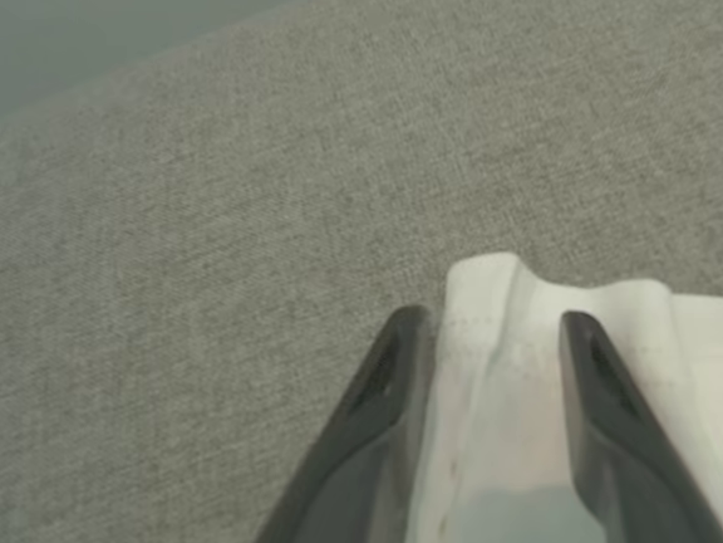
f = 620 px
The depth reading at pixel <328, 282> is 11.8 cm.
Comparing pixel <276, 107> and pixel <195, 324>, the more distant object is pixel <276, 107>.
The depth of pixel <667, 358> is 9.1 cm.
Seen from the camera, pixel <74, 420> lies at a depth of 12.2 cm.
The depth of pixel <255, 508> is 10.2 cm.
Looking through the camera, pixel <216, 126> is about 15.2 cm away.
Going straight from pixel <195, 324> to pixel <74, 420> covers 2.8 cm.
